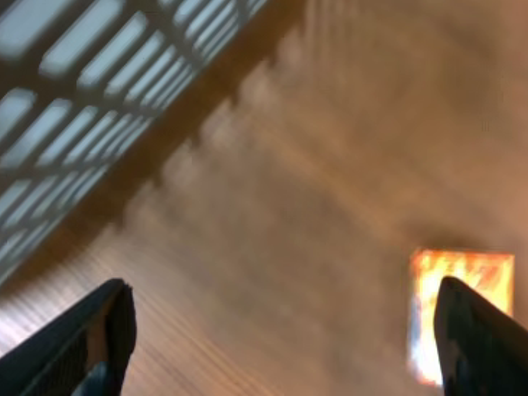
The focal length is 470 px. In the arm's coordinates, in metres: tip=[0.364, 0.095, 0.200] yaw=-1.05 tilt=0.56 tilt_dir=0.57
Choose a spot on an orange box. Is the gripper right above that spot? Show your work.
Orange box: pixel (484, 270)
Where the gripper would land: (293, 221)
Offset right in the picture ≈ 0.113 m
Offset up in the picture ≈ -0.027 m
Picture right, in the arm's axes = (cos(yaw), sin(yaw)) = (cos(-1.05), sin(-1.05)) = (0.498, -0.867)
Picture up, in the arm's axes = (-sin(yaw), cos(yaw)) = (0.867, 0.498)
Move = offset right × picture right + offset up × picture up = 0.113 × (0.498, -0.867) + (-0.027) × (0.867, 0.498) = (0.033, -0.111) m
New position = tip + move = (0.364, 0.095) + (0.033, -0.111) = (0.397, -0.016) m
Distance to move = √(0.033² + (-0.111)²) = 0.116 m
Lined up (within 0.02 m)? 0.116 ≥ 0.02, so no
